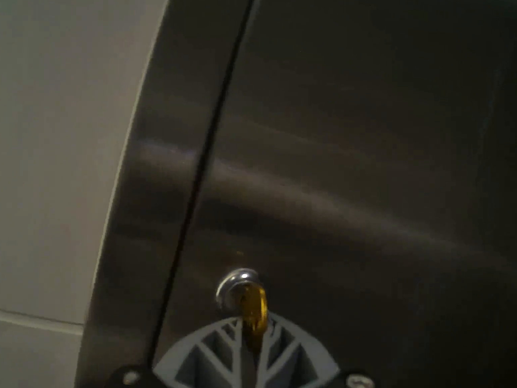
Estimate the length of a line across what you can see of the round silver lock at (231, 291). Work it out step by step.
Physical span ≈ 1.8 cm
Edge pixels: (218, 307), (251, 269)
Apparent span = √((251 - 218)² + (307 - 269)²) = 50 px
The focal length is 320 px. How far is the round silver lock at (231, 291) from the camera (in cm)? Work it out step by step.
Depth = focal length × physical span / apparent span = 320 × 1.8 / 50 = 11.5 cm
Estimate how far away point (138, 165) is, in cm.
9.3
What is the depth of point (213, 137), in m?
0.098
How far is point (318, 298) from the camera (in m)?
0.129
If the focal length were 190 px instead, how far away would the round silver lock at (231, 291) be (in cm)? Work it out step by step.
Depth = focal length × physical span / apparent span = 190 × 1.8 / 50 = 6.8 cm
